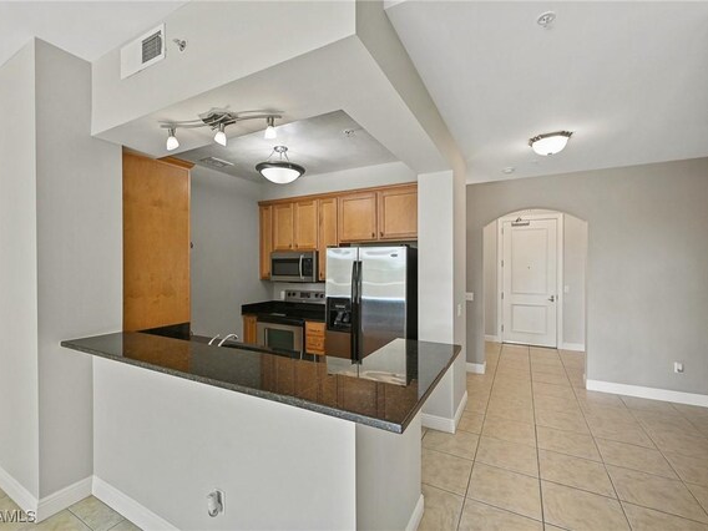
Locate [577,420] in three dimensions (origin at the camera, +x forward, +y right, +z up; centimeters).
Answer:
(323, 214, -149)

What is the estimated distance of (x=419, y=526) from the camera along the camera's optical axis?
6.23 feet

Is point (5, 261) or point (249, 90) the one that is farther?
point (5, 261)

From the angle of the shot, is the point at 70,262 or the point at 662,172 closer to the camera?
the point at 70,262

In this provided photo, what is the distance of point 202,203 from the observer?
4023mm

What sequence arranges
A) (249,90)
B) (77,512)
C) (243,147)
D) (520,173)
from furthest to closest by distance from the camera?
(520,173), (243,147), (77,512), (249,90)

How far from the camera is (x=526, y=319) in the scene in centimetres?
627

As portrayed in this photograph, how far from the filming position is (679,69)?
1934mm

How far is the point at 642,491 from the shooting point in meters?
2.24

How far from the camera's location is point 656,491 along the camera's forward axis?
2239mm

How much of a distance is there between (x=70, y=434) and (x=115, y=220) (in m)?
1.35

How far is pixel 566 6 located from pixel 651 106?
154 cm

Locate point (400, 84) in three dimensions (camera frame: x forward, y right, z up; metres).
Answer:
(1.65, 0.23, 0.89)

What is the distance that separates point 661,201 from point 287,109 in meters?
4.22

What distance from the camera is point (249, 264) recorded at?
184 inches

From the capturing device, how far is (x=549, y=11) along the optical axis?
4.82 ft

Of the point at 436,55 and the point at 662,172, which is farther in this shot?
the point at 662,172

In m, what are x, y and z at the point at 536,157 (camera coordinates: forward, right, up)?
(3.48, 1.89, 1.12)

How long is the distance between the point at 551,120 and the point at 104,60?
10.2ft

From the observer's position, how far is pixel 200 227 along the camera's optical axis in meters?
4.01

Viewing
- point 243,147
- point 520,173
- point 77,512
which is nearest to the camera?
point 77,512

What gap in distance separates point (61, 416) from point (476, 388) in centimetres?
392

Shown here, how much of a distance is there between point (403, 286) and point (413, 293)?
212 mm
